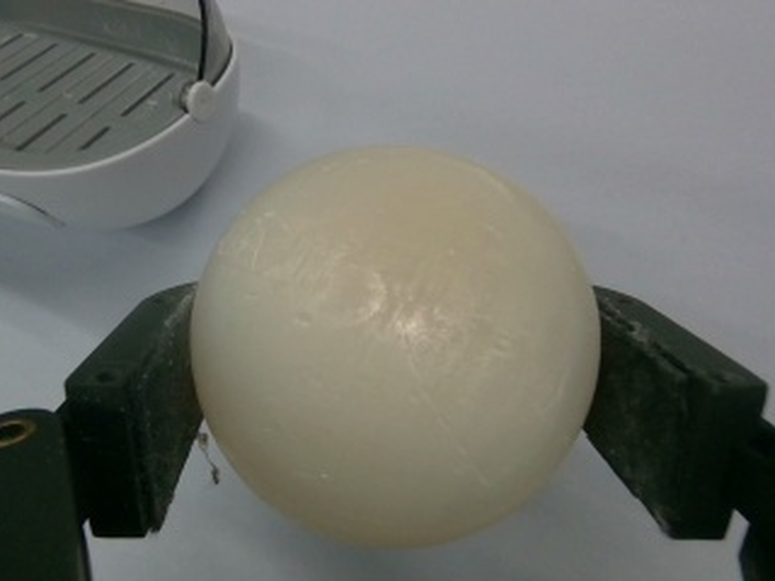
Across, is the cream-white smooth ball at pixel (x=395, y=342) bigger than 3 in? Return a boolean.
False
